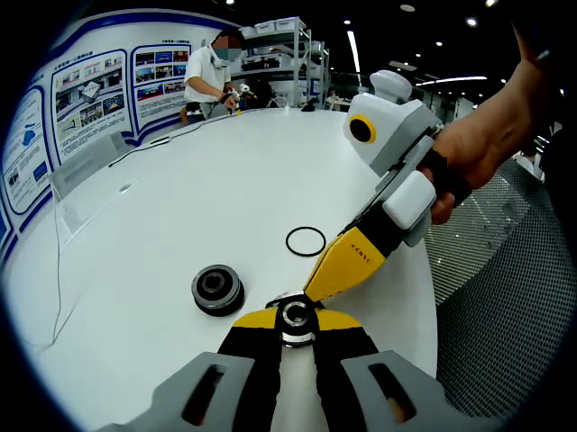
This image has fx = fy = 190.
Does the small metal wheel at <295, 318> appear deeper in the image than the point at <198, 210>? Reply YES or NO.
NO

From this vantage point, how far off is the point at <263, 150>? Measure in cm. Number only.
44.5

Where along the depth axis is the point at <388, 121>, counting from the camera? Measure in cm. Number only.
11.5

Can you measure the small metal wheel at <295, 318> to the point at <386, 129>? Measure in cm. Number only.
15.8

Work out how far the point at <320, 205> is from the camera's viewpoint. Measure in cm. Number only.
25.8

distance from camera to the point at <386, 129>? Measure in cm. Number only.
12.1

